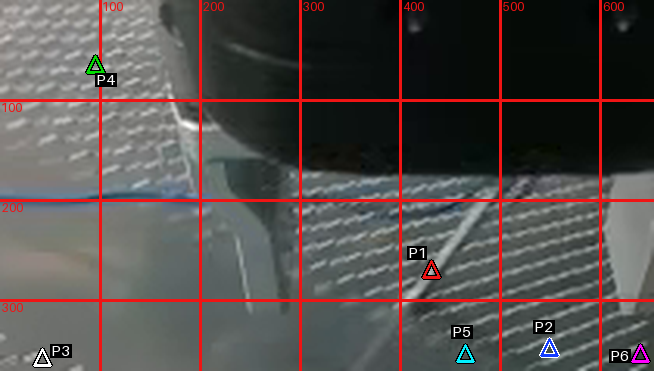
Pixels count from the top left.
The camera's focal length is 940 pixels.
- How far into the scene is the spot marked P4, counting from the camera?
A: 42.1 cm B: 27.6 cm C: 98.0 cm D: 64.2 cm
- D
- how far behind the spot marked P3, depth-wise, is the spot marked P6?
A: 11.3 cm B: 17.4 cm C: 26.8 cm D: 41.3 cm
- B
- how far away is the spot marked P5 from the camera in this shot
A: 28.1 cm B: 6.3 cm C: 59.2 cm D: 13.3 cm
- C
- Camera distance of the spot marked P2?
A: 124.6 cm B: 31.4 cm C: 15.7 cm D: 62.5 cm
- D
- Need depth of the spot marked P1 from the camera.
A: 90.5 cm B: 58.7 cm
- B
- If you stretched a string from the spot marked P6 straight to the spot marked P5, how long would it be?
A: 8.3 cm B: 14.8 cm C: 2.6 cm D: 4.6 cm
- B
